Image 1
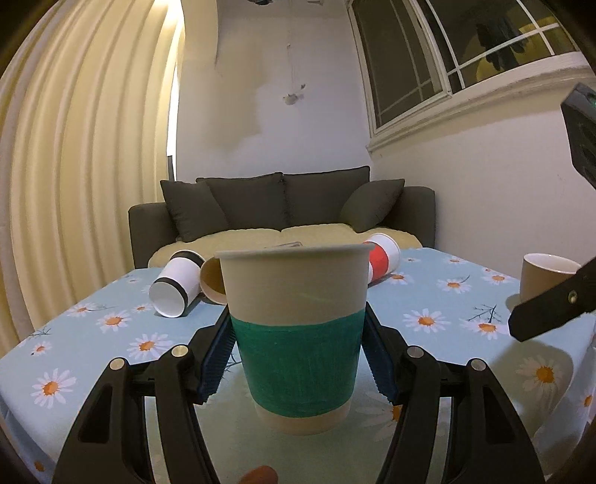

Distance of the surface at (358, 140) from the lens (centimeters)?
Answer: Close to 145.5 cm.
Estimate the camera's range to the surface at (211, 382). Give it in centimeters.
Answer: That's 7.0 cm.
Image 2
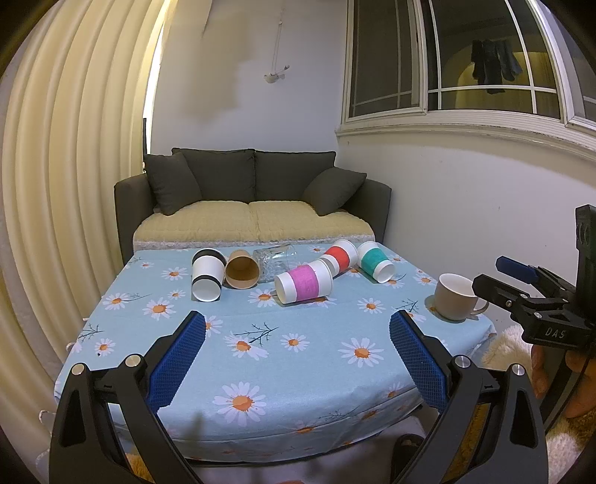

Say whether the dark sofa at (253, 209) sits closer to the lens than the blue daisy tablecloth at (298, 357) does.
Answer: No.
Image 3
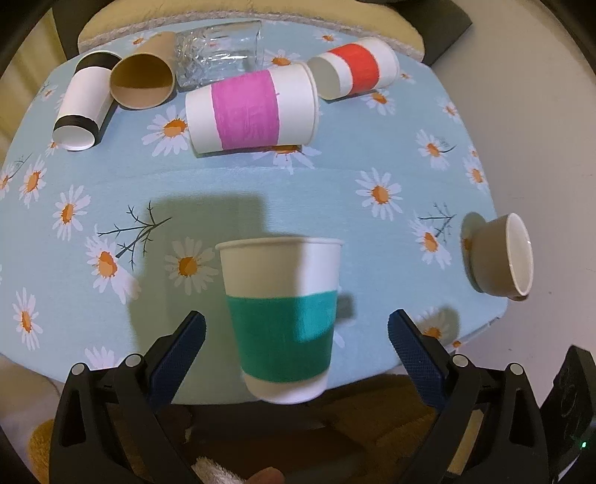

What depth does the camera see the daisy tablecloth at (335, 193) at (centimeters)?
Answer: It's 19.6 cm away.
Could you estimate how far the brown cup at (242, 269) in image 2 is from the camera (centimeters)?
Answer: About 46.4 cm from the camera.
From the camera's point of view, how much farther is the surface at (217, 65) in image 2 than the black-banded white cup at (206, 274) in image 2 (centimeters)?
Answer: 76.2 cm, approximately.
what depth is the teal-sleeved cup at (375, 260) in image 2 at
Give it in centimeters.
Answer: Estimated at 51.3 cm.
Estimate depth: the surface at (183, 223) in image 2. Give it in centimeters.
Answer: Roughly 90.8 cm.
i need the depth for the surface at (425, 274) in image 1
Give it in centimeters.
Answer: I'd say 36.1 cm.
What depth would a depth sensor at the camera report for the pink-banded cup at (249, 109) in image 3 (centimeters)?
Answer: I'd estimate 13.1 cm.
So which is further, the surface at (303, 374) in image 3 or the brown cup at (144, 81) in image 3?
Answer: That's the brown cup at (144, 81) in image 3.
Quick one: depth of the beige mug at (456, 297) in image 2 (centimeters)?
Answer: The beige mug at (456, 297) in image 2 sits about 35.0 cm away.
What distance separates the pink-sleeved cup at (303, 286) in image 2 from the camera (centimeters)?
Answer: The camera is 39.9 cm from the pink-sleeved cup at (303, 286) in image 2.
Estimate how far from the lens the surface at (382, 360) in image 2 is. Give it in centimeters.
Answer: The camera is 29.3 cm from the surface at (382, 360) in image 2.
